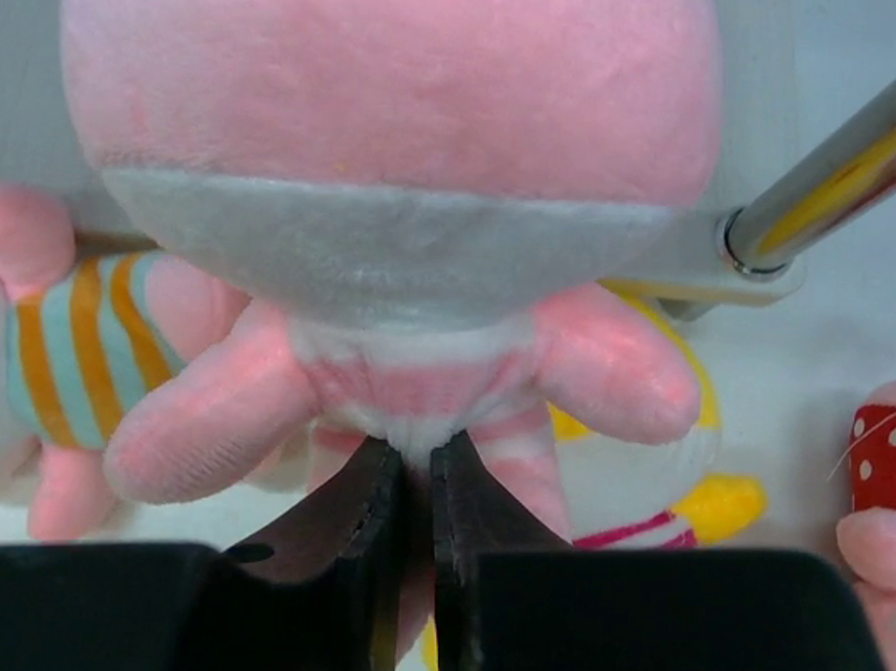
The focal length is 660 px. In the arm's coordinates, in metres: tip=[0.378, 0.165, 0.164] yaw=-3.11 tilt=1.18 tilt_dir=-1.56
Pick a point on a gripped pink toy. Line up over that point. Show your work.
Gripped pink toy: pixel (392, 107)
Spot straight below the gripper: (421, 429)
Error right in the picture ≈ -0.005 m
Error up in the picture ≈ 0.031 m
Picture right, in the arm's axes = (cos(yaw), sin(yaw)) = (cos(-3.11), sin(-3.11)) = (-1.000, -0.032)
Picture up, in the arm's axes = (-sin(yaw), cos(yaw)) = (0.032, -1.000)
Move = error right × picture right + error up × picture up = -0.005 × (-1.000, -0.032) + 0.031 × (0.032, -1.000) = (0.006, -0.031) m
Goal = tip + move = (0.378, 0.165) + (0.006, -0.031) = (0.384, 0.134) m
Distance to move = √(0.006² + (-0.031)²) = 0.032 m
Lined up to begin with (within 0.02 m)? 0.032 ≥ 0.02, so no
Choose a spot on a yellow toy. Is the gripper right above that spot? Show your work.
Yellow toy: pixel (705, 506)
Spot straight below the gripper: (421, 429)
Error right in the picture ≈ 0.105 m
Error up in the picture ≈ -0.012 m
Picture right, in the arm's axes = (cos(yaw), sin(yaw)) = (cos(-3.11), sin(-3.11)) = (-1.000, -0.032)
Picture up, in the arm's axes = (-sin(yaw), cos(yaw)) = (0.032, -1.000)
Move = error right × picture right + error up × picture up = 0.105 × (-1.000, -0.032) + (-0.012) × (0.032, -1.000) = (-0.105, 0.009) m
Goal = tip + move = (0.378, 0.165) + (-0.105, 0.009) = (0.273, 0.174) m
Distance to move = √((-0.105)² + 0.009²) = 0.105 m
Lined up (within 0.02 m)? 0.105 ≥ 0.02, so no
